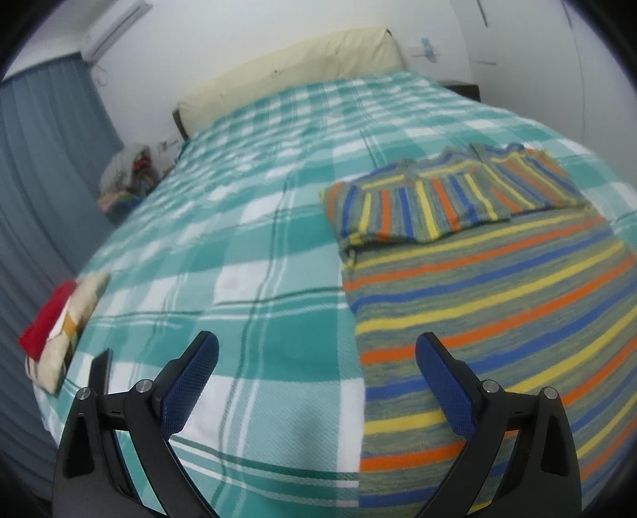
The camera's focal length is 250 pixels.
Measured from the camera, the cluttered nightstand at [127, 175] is 1445 millimeters away.
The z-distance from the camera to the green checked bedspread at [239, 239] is 360 millimeters.
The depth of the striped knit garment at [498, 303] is 156 millimeters.
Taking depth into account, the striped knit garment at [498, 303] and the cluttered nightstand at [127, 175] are 2222 millimeters apart.
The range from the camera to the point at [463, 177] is 286 millimeters.
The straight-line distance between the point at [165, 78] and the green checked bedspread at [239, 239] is 1957 millimeters.
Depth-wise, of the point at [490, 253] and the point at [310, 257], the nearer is the point at [490, 253].
